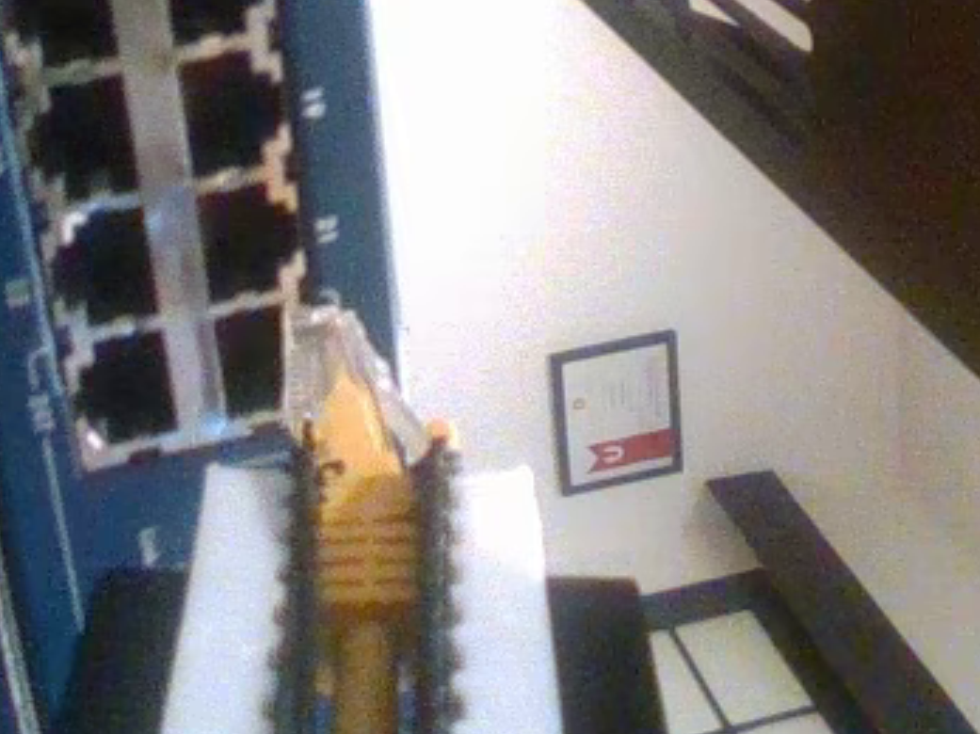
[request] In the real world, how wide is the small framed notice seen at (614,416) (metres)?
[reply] about 0.31 m
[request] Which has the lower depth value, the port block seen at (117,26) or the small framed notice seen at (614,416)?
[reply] the port block
